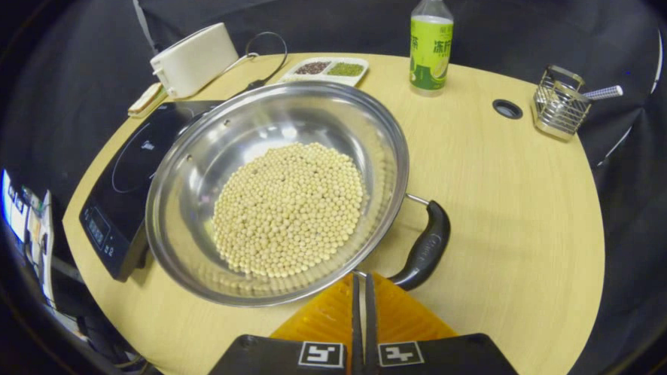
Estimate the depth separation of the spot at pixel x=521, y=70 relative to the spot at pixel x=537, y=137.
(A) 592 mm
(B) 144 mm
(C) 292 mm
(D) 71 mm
B
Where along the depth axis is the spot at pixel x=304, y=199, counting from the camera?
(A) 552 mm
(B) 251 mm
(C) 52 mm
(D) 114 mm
B
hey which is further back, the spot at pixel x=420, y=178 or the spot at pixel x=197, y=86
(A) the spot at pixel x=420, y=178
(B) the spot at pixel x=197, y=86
B
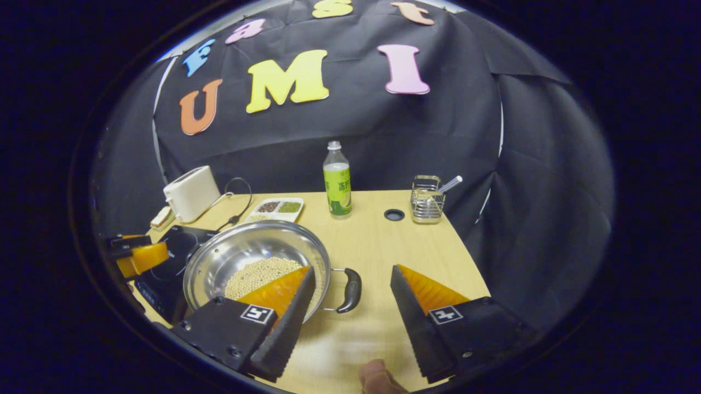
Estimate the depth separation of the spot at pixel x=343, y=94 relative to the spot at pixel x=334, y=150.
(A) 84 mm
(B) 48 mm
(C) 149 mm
C
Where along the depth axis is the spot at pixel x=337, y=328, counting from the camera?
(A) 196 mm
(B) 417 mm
A
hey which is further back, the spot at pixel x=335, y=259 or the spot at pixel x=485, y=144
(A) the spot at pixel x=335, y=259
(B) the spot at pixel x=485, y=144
B
